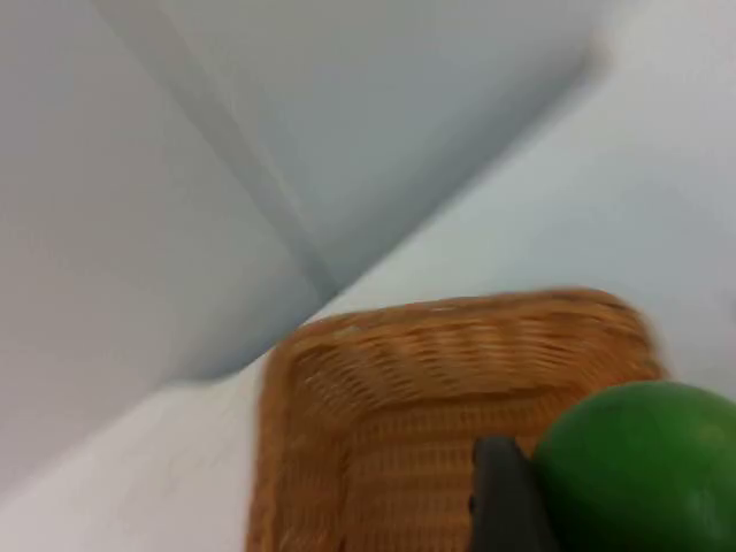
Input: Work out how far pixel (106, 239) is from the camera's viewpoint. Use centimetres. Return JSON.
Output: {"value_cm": 38.4}
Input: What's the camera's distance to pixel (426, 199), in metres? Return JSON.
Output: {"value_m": 0.545}
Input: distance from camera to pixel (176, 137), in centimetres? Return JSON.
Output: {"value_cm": 37.6}
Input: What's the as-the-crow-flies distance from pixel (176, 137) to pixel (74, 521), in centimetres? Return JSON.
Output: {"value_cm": 22.4}
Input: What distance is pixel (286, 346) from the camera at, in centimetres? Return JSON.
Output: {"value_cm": 36.9}
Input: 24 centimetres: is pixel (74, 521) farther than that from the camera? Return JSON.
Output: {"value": true}
